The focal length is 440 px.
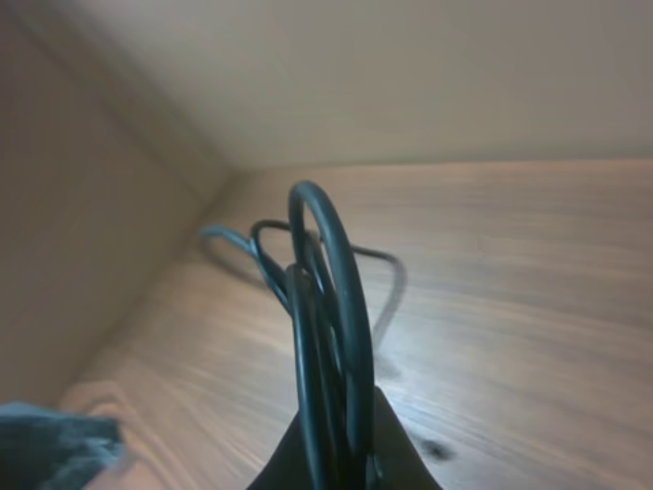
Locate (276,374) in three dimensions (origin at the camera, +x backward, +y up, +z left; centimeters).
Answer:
(-64.0, -18.7, 7.0)

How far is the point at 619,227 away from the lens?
1.595 ft

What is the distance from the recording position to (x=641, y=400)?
0.378 m

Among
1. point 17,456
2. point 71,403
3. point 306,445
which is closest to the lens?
point 306,445

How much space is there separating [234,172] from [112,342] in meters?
0.485

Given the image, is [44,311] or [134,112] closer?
[44,311]

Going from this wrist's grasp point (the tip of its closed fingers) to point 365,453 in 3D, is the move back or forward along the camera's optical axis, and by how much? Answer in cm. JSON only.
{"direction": "back", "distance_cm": 2.6}

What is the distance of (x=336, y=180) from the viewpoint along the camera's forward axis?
33.91 inches

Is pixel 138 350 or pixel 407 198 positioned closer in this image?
pixel 407 198

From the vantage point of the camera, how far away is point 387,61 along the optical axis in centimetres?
61.9

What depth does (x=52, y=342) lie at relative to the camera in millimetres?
910

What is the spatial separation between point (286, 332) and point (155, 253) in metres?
0.501

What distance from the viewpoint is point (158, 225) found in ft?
3.398

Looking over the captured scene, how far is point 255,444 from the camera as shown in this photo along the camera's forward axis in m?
0.586

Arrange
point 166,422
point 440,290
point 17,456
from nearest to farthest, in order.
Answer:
point 17,456 → point 440,290 → point 166,422

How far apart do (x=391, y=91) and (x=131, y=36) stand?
0.544 meters

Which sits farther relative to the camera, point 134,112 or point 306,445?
point 134,112

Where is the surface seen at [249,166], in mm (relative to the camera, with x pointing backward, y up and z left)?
(-1080, 190, 184)

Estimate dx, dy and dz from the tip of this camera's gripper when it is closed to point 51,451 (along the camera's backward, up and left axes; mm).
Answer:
(-119, -63, 135)

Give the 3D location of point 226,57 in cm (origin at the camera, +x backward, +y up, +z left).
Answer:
(-78.1, 32.9, 17.4)

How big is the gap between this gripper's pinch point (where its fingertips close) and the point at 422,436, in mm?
424

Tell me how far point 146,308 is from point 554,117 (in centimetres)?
85.1

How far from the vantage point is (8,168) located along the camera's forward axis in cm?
84.5

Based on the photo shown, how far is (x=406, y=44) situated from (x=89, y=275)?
780 mm

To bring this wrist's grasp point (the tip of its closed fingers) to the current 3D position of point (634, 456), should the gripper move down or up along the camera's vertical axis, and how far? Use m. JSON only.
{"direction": "down", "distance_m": 0.145}

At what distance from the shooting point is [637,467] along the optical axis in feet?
1.158

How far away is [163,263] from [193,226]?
0.364ft
